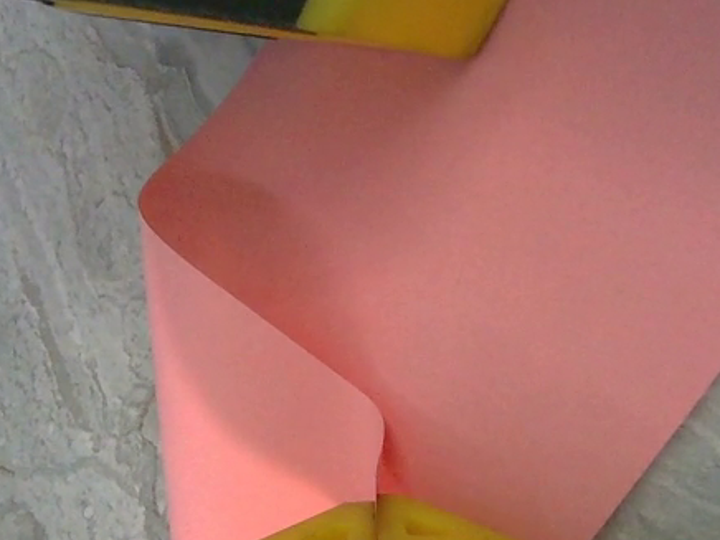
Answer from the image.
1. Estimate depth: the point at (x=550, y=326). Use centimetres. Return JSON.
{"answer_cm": 9.0}
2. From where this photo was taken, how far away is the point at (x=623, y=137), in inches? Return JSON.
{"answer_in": 3.4}
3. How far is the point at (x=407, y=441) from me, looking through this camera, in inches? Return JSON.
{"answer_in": 3.9}
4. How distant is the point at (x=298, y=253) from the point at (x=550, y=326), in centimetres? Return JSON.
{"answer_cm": 4.6}
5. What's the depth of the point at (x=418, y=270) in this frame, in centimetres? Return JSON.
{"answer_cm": 10.2}
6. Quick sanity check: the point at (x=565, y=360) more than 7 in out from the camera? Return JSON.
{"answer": false}
